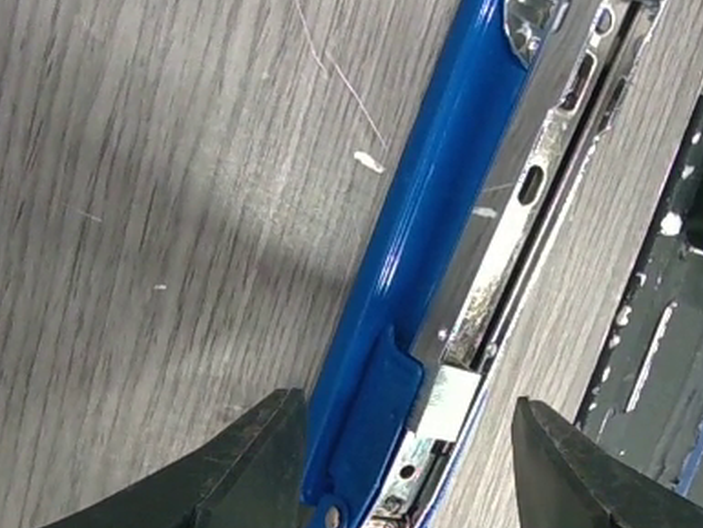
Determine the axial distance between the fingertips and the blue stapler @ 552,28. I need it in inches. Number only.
2.6
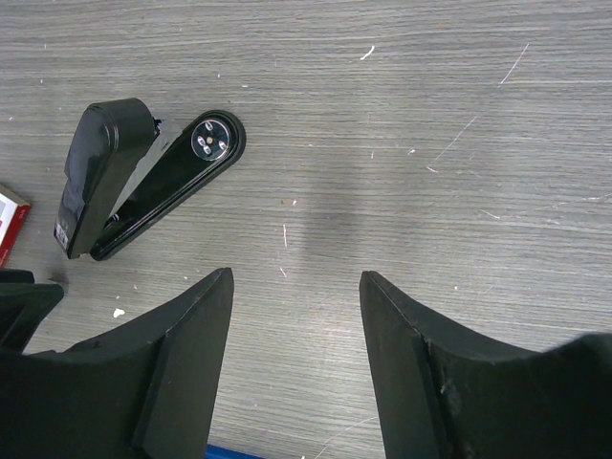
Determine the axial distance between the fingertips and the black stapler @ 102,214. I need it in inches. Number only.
3.2
